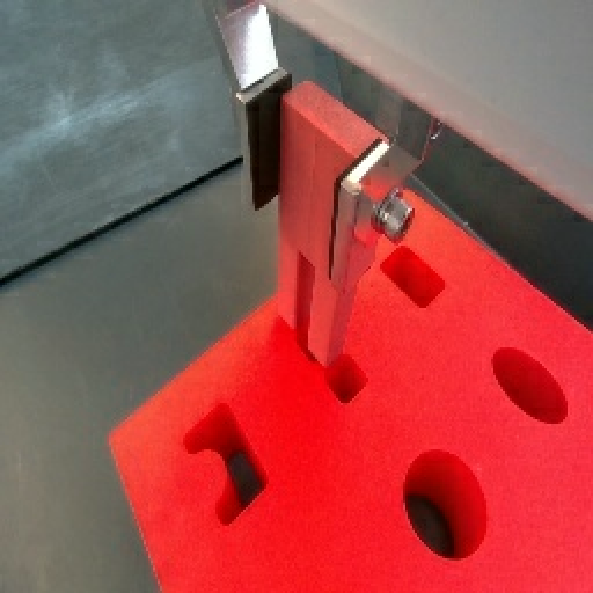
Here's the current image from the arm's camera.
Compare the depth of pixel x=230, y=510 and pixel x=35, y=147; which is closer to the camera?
pixel x=230, y=510
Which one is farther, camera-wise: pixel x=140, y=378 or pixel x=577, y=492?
pixel x=140, y=378
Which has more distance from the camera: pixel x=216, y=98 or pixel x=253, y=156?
pixel x=216, y=98
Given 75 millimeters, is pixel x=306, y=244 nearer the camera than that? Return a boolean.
False
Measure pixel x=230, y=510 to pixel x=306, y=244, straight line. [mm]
107
